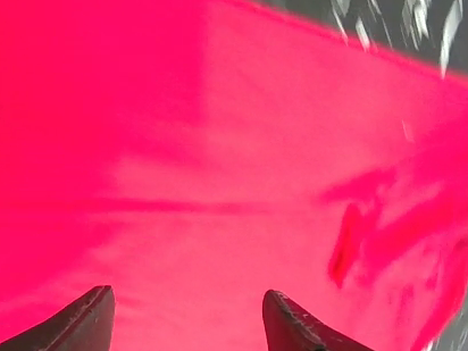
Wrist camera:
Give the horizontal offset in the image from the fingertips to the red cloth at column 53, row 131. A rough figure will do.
Left: 6 cm.
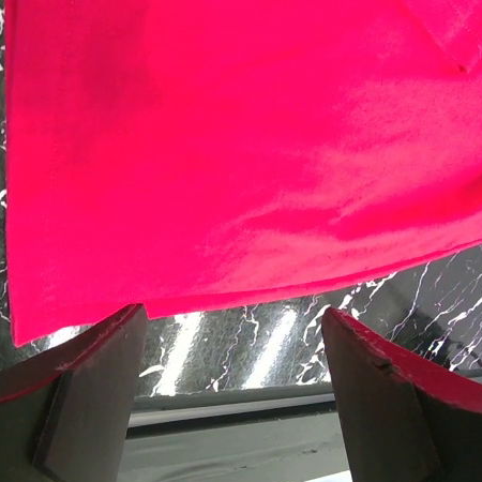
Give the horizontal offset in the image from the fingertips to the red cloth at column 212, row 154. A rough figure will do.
Left: 1 cm.
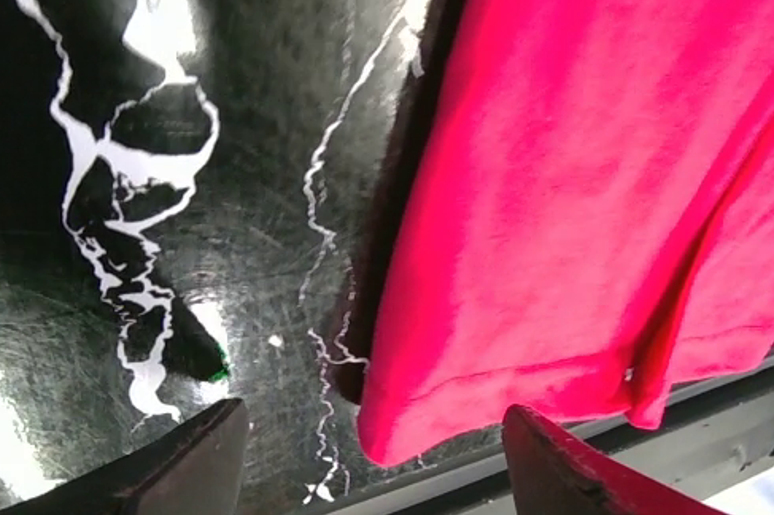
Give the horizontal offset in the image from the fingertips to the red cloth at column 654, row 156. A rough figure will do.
Right: 7 cm.
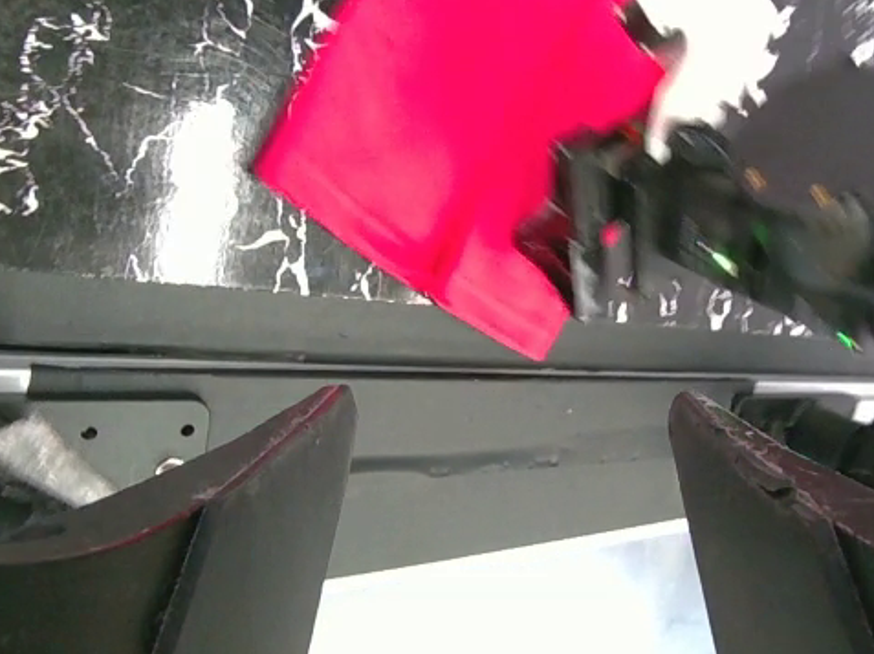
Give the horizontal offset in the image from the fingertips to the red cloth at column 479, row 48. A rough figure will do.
Left: 2 cm.
